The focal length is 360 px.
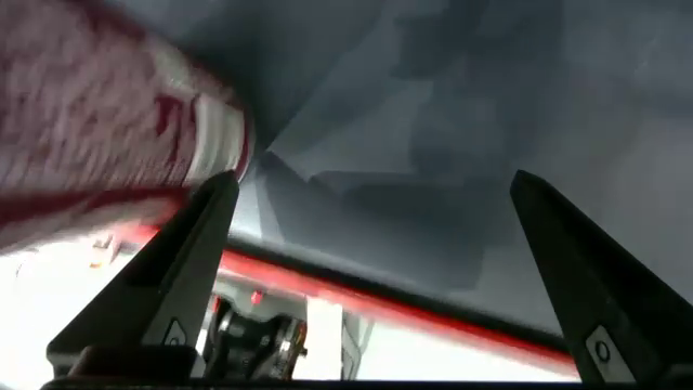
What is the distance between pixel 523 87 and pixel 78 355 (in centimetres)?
16.5

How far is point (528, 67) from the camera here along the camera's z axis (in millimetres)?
148

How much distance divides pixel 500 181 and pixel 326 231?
76mm

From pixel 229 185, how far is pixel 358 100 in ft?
0.210

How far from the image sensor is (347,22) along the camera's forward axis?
0.150m

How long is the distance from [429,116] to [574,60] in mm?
64

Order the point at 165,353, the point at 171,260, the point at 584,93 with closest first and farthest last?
1. the point at 165,353
2. the point at 171,260
3. the point at 584,93

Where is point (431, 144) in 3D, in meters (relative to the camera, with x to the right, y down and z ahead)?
(0.036, -0.021, 0.150)

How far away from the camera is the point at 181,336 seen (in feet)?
0.277

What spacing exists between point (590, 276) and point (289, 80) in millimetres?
125

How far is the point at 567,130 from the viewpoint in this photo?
0.148 m

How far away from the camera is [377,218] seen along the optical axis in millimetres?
152

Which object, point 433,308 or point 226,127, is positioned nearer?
point 226,127

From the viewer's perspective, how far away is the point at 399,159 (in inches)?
5.92

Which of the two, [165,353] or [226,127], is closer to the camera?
[165,353]

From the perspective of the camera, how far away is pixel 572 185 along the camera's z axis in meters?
0.148

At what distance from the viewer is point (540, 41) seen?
0.147 m

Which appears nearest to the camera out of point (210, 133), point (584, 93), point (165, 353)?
point (165, 353)

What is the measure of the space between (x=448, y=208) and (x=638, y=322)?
84 mm

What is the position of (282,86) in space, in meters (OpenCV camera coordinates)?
(-0.027, -0.046, 0.151)

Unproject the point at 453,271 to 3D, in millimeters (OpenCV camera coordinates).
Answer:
(45, 32, 151)

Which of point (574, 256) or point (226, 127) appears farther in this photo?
point (226, 127)

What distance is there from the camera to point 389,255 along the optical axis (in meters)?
0.152
